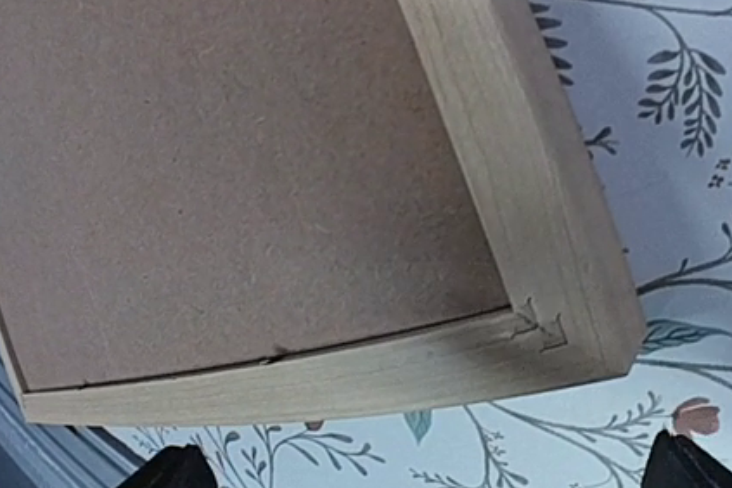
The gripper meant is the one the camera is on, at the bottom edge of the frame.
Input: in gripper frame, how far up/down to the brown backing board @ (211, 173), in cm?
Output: The gripper's vertical error to the brown backing board @ (211, 173), expressed in its own frame, is 2.1 centimeters up.
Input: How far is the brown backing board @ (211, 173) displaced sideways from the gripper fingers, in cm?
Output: The sideways correction needed to align the end effector with the brown backing board @ (211, 173) is 5.8 centimeters left.
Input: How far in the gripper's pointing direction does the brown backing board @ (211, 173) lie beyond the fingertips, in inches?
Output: Along the tool axis, the brown backing board @ (211, 173) sits beyond the tool tip by 3.2 inches.
